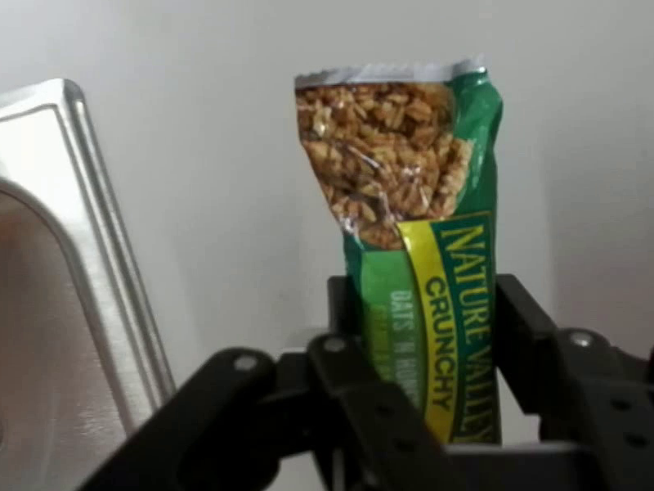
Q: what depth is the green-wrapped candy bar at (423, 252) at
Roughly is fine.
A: Maybe 6 inches.
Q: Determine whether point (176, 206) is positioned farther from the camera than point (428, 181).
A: yes
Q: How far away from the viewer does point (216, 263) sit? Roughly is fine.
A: Point (216, 263) sits about 11 inches away.
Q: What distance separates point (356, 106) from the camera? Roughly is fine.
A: Point (356, 106) sits about 6 inches away.
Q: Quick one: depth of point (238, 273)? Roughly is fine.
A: That's 11 inches.
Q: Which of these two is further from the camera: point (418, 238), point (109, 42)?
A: point (109, 42)
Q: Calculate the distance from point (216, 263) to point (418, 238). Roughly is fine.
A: Estimated: 6 inches.
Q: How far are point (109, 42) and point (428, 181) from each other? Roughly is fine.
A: My estimate is 7 inches.
